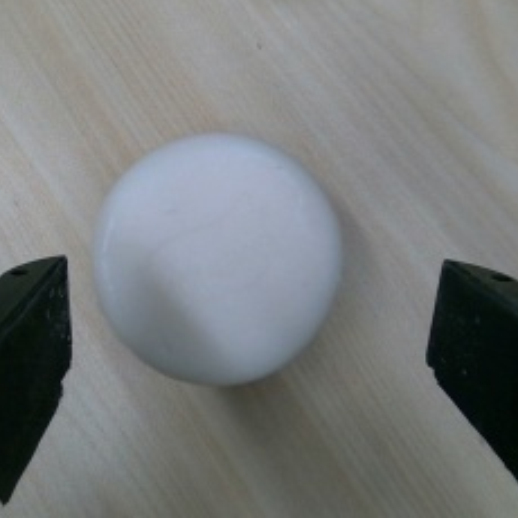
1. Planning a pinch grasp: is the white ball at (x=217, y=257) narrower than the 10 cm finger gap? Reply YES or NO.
YES
